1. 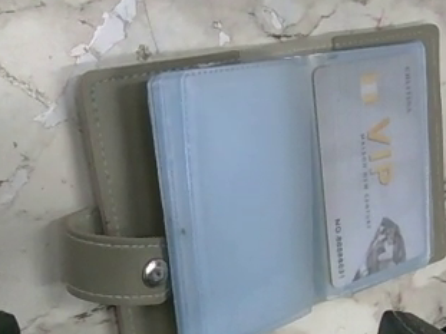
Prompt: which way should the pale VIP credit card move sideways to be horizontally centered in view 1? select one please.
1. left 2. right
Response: 1

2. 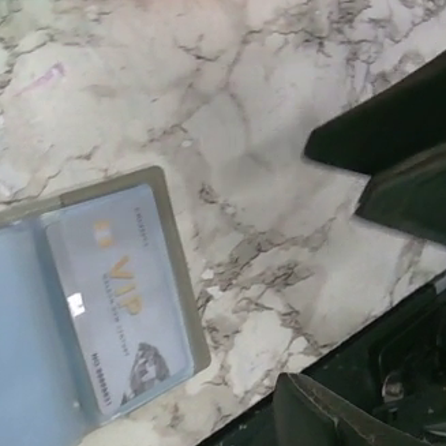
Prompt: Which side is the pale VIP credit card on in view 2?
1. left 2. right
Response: 1

